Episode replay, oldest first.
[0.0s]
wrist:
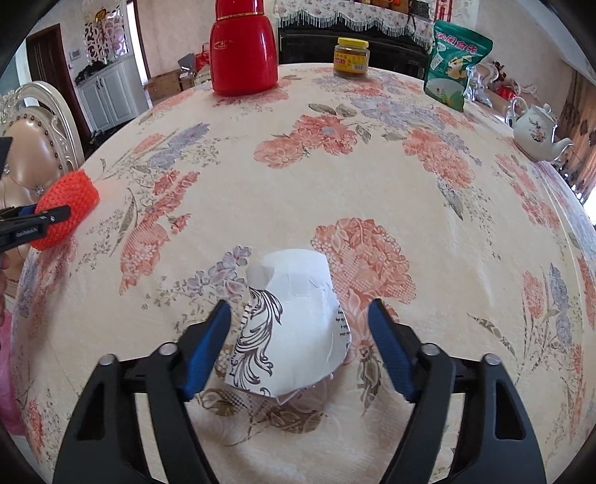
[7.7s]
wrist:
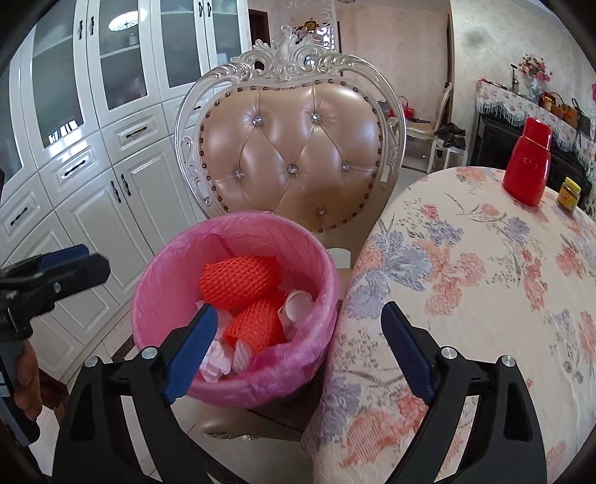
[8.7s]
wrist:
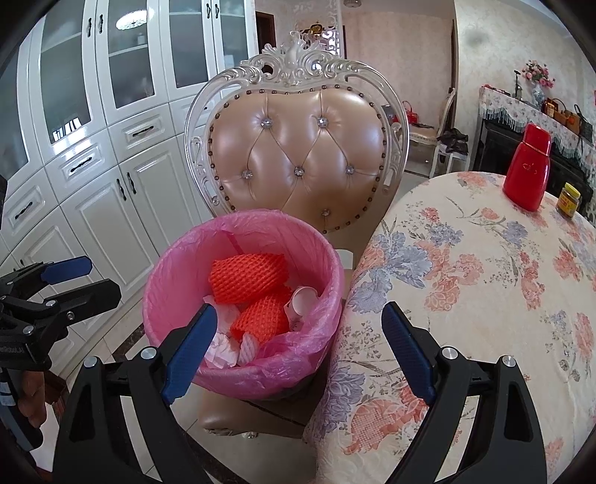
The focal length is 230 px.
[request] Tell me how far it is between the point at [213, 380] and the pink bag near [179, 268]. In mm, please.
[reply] 188
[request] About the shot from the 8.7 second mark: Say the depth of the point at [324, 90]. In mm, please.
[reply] 442
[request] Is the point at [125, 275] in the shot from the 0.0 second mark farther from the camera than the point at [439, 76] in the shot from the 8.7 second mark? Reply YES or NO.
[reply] NO.
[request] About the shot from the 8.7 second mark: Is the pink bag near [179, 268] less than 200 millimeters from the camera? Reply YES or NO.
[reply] NO.
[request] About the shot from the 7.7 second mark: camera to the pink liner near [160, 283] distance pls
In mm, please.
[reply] 266
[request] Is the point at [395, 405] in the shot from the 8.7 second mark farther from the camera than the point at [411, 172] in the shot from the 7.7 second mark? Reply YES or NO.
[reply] NO.
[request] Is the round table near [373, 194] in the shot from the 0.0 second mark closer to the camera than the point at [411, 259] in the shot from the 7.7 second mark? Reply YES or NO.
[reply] YES.
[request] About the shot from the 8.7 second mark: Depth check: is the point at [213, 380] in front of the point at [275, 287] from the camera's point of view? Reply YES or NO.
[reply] YES.
